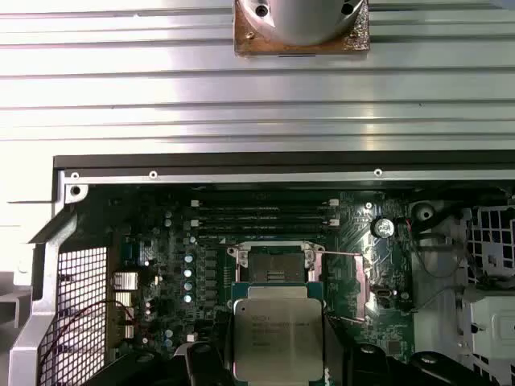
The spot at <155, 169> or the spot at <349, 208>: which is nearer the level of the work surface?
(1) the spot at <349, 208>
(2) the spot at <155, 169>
(1)
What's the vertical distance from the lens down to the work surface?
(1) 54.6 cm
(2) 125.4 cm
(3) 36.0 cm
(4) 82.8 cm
(3)
